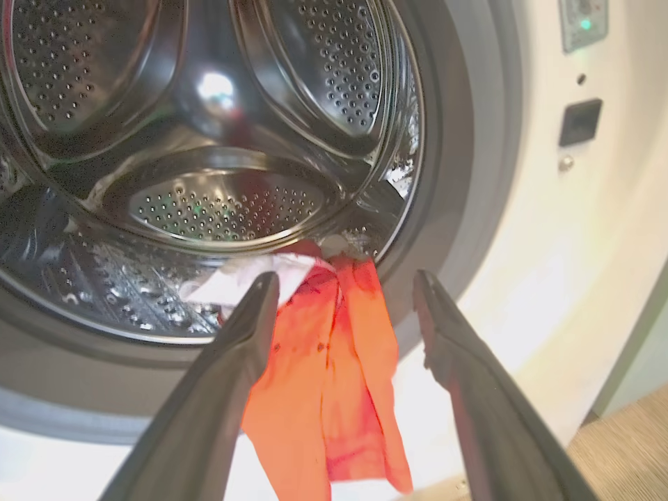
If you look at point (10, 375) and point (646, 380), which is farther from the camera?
point (646, 380)

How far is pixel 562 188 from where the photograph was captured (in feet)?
0.61

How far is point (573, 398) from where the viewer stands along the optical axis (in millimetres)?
316

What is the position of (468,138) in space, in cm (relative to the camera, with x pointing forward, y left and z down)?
(15.7, -6.4, -5.4)

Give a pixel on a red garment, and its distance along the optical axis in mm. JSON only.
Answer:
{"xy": [330, 390], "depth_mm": 223}

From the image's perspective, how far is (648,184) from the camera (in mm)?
177

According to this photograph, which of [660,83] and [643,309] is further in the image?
[643,309]

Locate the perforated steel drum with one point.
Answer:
[219,202]

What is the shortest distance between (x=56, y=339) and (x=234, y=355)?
230 mm

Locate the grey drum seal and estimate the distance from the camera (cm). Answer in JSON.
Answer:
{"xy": [463, 173], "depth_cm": 17.1}

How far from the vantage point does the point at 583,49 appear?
0.14 meters

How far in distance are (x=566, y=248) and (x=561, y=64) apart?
11.5 centimetres

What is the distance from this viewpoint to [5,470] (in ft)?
0.71

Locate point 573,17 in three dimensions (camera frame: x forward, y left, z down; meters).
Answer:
(0.135, -0.104, -0.102)

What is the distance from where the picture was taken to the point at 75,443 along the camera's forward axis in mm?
221

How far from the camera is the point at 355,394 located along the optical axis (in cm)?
21.9

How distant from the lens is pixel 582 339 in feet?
0.84

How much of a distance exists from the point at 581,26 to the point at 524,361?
0.22m

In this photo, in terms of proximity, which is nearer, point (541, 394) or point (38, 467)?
point (38, 467)

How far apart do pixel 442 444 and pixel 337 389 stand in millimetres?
150
